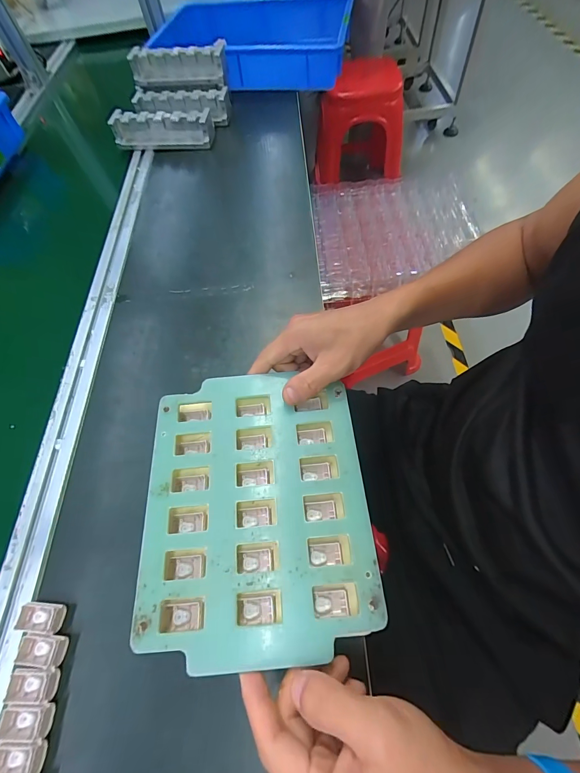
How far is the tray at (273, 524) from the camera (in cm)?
28.2
